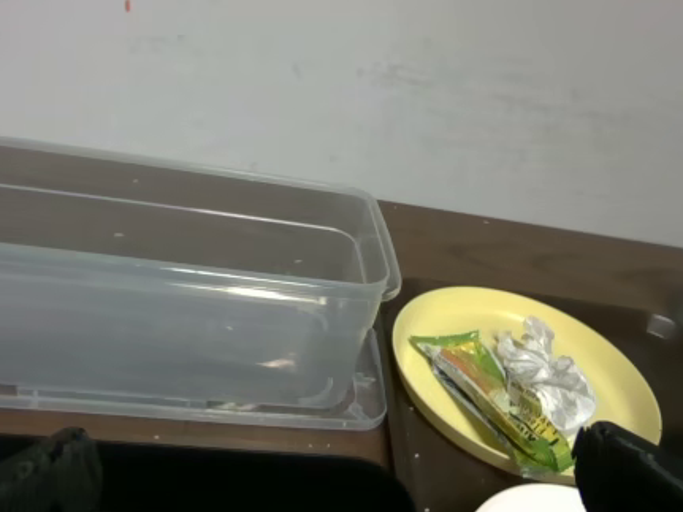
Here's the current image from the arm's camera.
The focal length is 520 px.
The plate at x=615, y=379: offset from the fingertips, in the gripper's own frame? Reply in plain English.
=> You'd move 20.5 cm right, 16.3 cm down and 22.9 cm forward.
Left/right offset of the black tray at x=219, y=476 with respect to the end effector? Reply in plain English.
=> Something like 5.3 cm left.
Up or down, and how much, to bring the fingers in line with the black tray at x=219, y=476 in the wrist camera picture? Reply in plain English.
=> Approximately 12.0 cm down.
